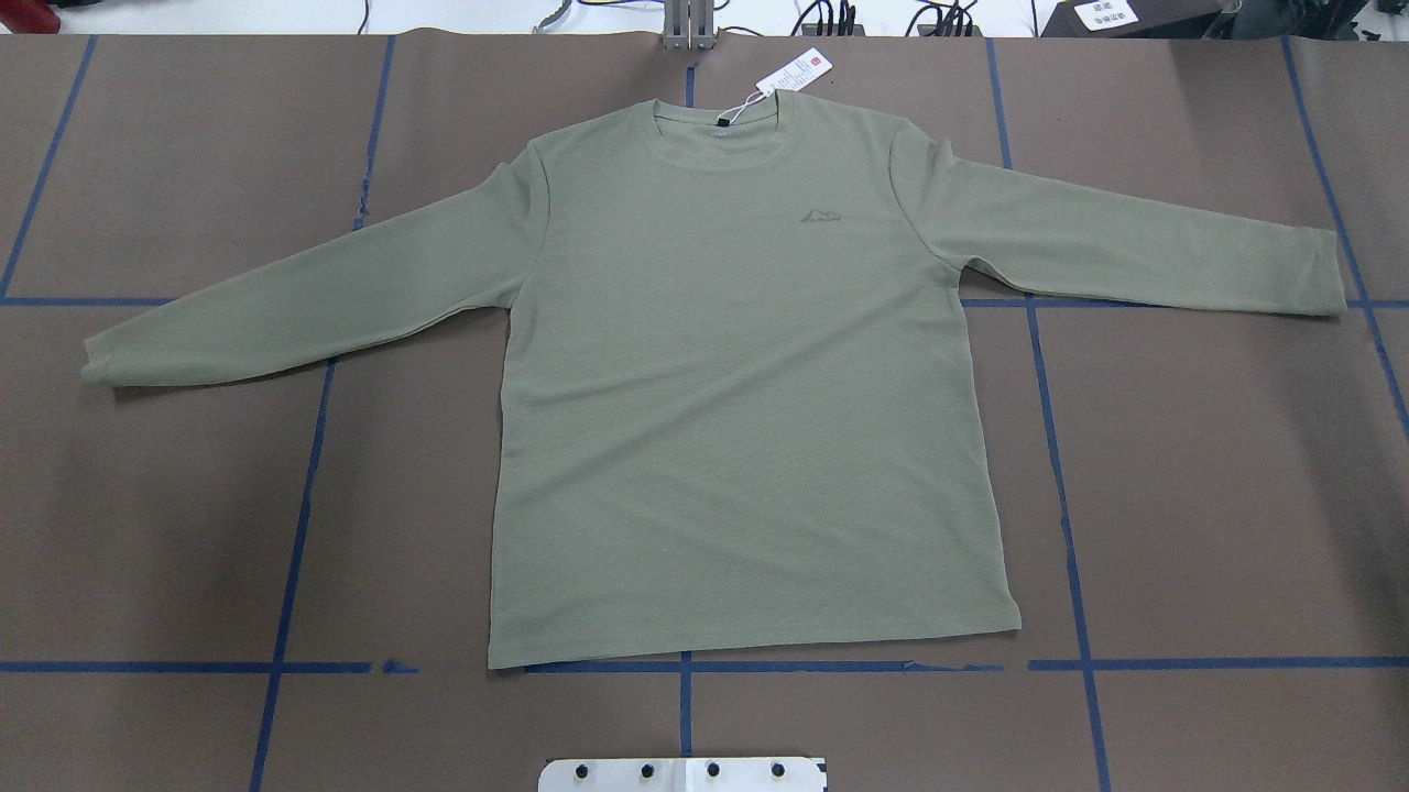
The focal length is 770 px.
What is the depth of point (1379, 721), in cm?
75.1
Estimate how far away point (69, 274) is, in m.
0.898
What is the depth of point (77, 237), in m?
0.918
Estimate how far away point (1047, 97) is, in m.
1.015
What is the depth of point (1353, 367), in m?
0.881
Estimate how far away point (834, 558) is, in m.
0.795
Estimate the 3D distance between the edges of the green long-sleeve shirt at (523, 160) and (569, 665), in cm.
59.8
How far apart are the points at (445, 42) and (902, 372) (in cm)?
74.1
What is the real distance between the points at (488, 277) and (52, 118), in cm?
62.1
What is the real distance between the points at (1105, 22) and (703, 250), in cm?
69.0
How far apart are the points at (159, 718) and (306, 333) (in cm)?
41.0
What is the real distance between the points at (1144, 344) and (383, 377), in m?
0.869
